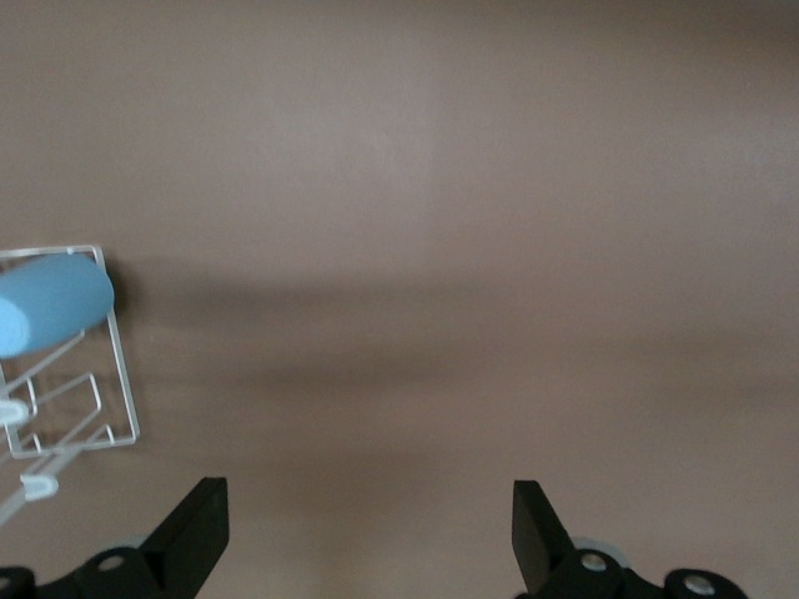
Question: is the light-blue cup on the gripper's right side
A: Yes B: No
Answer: B

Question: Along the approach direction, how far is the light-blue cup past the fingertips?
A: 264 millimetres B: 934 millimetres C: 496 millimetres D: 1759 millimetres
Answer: A

